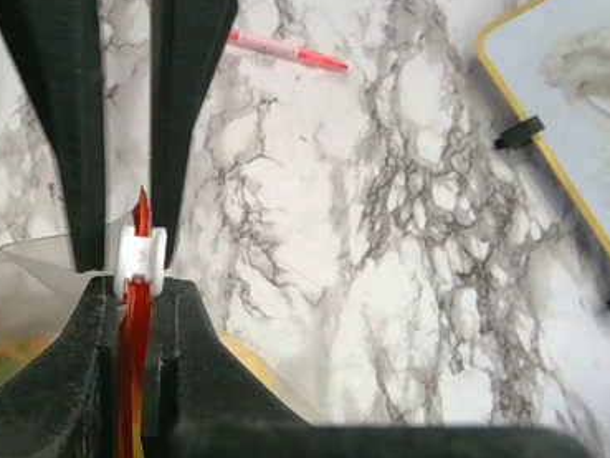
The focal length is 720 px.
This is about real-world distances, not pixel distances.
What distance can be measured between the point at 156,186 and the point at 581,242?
0.521 m

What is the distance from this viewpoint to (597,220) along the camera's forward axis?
0.576m

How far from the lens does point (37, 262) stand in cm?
38.5

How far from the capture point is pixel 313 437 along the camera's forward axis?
35mm

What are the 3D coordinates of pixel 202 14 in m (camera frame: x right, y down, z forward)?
(-0.019, -0.040, 0.130)

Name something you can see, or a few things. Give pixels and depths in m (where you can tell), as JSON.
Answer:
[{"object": "zipper", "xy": [134, 366]}, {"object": "white slider", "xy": [139, 245], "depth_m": 0.139}, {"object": "red pen", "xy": [290, 53], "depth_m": 0.549}]

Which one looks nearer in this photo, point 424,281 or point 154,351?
point 154,351

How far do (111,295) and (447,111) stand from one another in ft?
1.671

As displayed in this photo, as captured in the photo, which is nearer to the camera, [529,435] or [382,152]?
[529,435]

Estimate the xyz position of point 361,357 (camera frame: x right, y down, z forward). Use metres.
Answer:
(0.033, 0.080, 0.462)

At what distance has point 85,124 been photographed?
0.131 metres

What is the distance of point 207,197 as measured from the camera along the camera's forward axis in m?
0.461

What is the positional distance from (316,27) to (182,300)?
0.487 metres

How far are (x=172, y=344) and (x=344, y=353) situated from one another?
364 millimetres

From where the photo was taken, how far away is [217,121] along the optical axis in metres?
0.493

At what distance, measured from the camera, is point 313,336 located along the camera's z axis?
17.80 inches

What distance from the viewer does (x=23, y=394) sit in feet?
0.271

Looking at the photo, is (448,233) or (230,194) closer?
(230,194)
